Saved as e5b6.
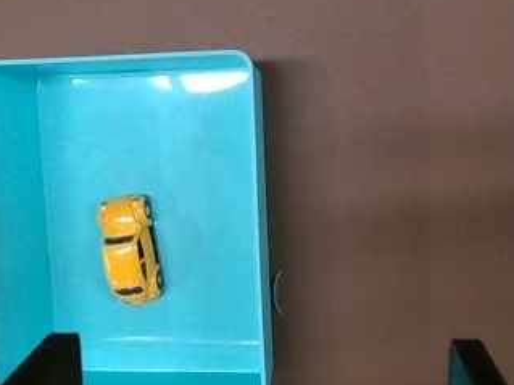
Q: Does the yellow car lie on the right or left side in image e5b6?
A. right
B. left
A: B.
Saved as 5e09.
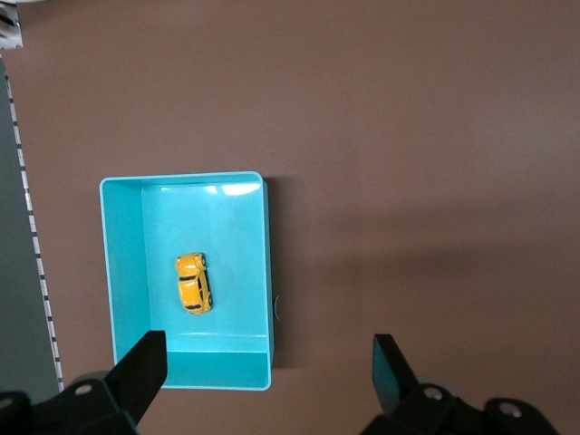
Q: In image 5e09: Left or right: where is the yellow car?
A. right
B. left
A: B.
